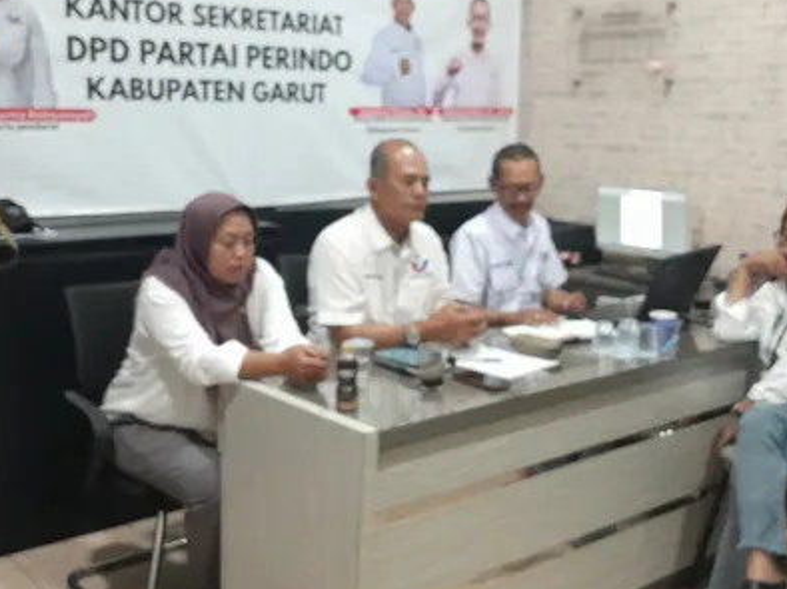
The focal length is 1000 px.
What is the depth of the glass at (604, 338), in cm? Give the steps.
Endpoints: (606, 319), (602, 357)
Actual span ≈ 11.0 cm
Span in pixels = √((606 - 602)² + (357 - 319)²) = 38 px
Distance = focal length × actual span / span in pixels = 1000 × 11.0 / 38 = 289.5 cm
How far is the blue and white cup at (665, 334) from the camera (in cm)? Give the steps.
Endpoints: (665, 310), (665, 358)
Actual span ≈ 14.0 cm
Span in pixels = 358 - 310 = 48 px
Distance = focal length × actual span / span in pixels = 1000 × 14.0 / 48 = 291.7 cm
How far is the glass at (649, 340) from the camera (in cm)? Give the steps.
Endpoints: (646, 320), (649, 360)
Actual span ≈ 11.6 cm
Span in pixels = √((649 - 646)² + (360 - 320)²) = 40 px
Distance = focal length × actual span / span in pixels = 1000 × 11.6 / 40 = 290.0 cm
